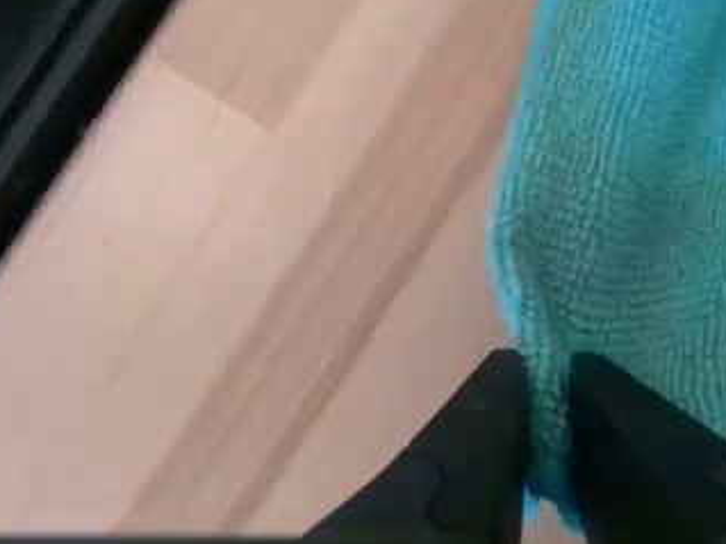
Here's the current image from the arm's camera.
Out of pixel [520, 433] and pixel [99, 392], which one is the farther away? Answer: pixel [99, 392]
Tell which is farther away: pixel [488, 408] or pixel [142, 397]. Answer: pixel [142, 397]
If you measured from the camera, would pixel [631, 308] or pixel [517, 449] be closer? Answer: pixel [517, 449]
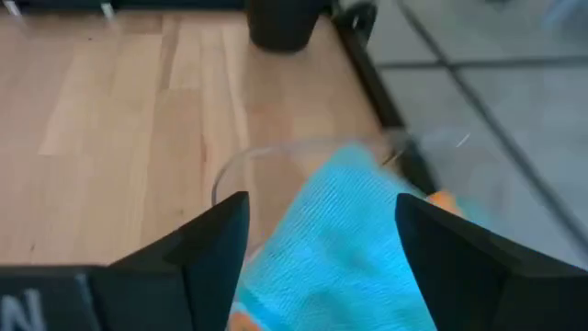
Out of pixel [413, 202] and pixel [395, 246], which one is the farther away? Answer: pixel [395, 246]
Tell which is farther away: pixel [33, 215] or pixel [90, 111]. Answer: pixel [90, 111]
If you measured from the camera, would pixel [80, 145] or pixel [461, 294] be closer? Answer: pixel [461, 294]
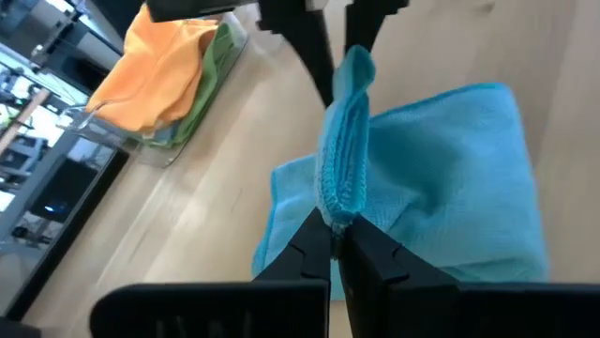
Out of pixel [342, 270] and pixel [392, 69], which one is the farther away? Answer: pixel [392, 69]
Tell which is farther away: pixel [286, 86] or pixel [520, 165]. Answer: pixel [286, 86]
If you measured from the camera, would pixel [560, 243] or pixel [235, 188] be closer? Answer: pixel [560, 243]
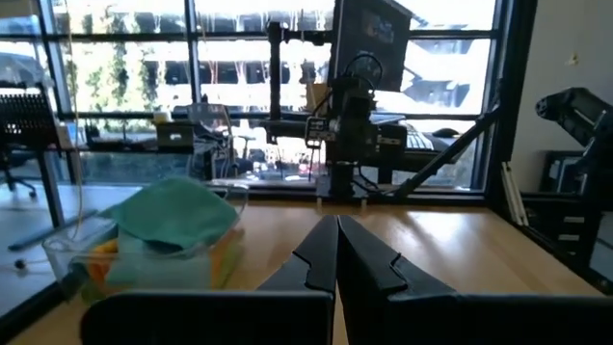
Out of pixel [63, 103] and pixel [333, 135], which one is the farther away? Answer: pixel [63, 103]
Tell which is farther away: pixel [120, 121] or pixel [29, 317]. Answer: pixel [120, 121]
If you measured from the camera, would pixel [338, 21] or pixel [114, 39] be closer? Answer: pixel [338, 21]
